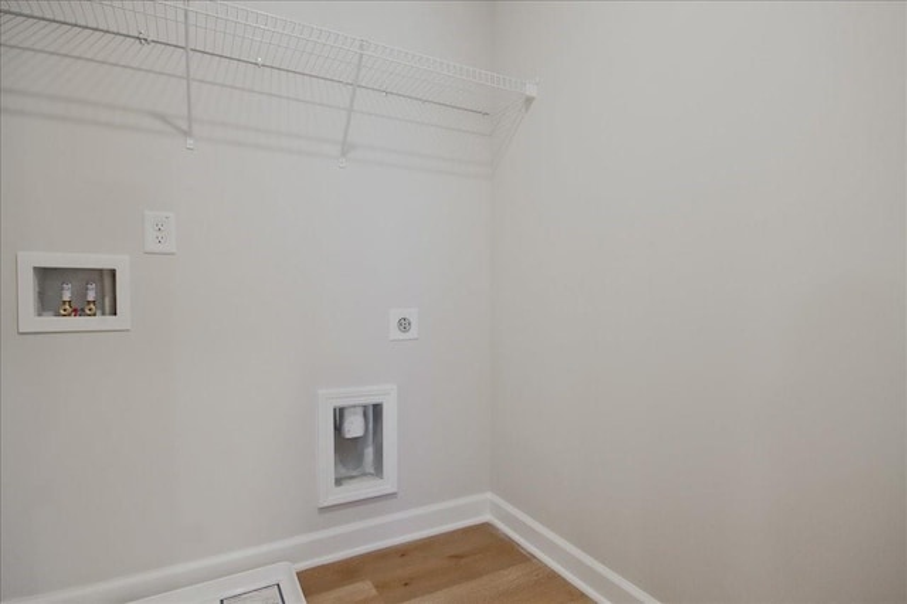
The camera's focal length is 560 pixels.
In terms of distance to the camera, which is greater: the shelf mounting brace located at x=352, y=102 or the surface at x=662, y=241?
The shelf mounting brace located at x=352, y=102.
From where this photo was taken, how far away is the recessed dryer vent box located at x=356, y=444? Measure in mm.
1934mm.
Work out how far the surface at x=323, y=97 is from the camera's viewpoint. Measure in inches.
70.1in.
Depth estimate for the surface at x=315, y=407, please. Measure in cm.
178.9cm.
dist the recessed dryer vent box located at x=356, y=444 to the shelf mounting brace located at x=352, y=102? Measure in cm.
113.8cm.
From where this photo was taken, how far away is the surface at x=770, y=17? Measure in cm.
123.5cm.
